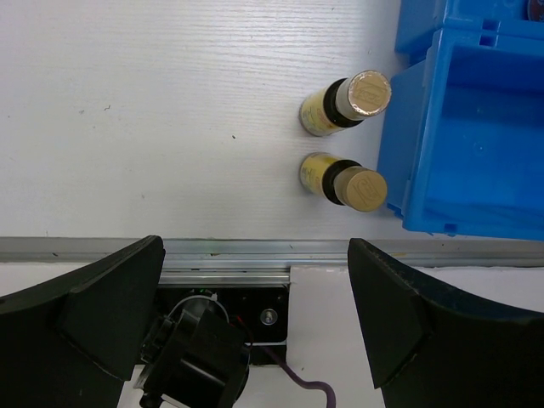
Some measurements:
[request] Measure the sideways offset of the cylinder at (337, 108) from the jaws. Roughly is fine.
[reply] About 2in to the right.
[request] Is the gripper going to be short of the cylinder at (337, 108) even after moving 2in in the direction it points? Answer yes or no.
[reply] yes
